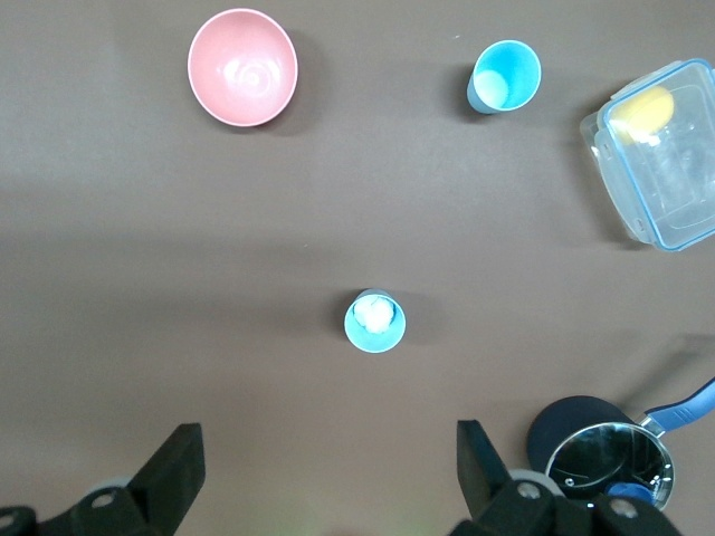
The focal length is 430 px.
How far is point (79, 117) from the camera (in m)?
0.583
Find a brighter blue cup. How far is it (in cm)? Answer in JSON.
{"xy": [505, 78], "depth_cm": 55.3}
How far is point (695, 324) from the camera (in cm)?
61.5
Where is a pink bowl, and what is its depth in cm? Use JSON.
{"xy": [241, 55], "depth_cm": 55.2}
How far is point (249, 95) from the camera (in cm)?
56.6
